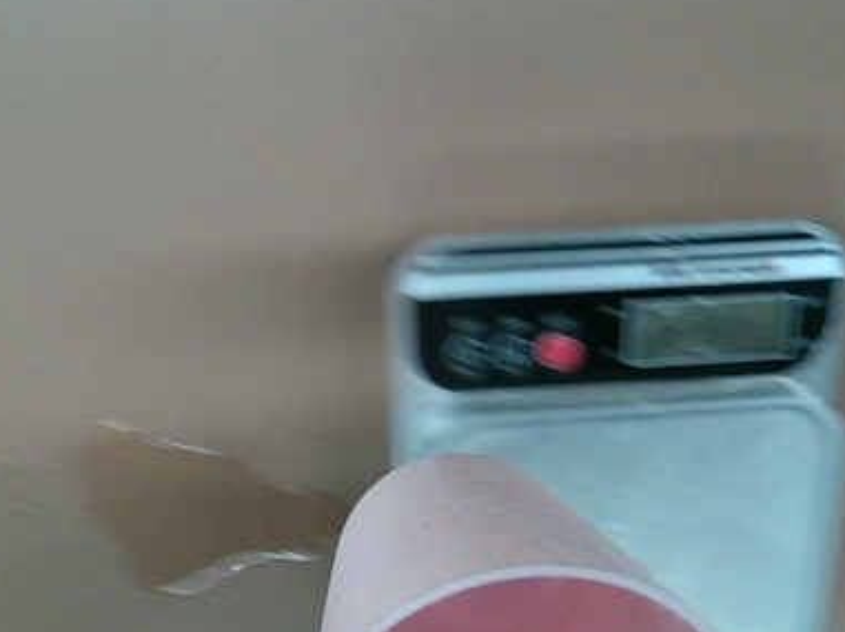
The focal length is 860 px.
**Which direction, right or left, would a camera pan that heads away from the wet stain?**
right

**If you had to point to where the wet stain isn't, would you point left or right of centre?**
right

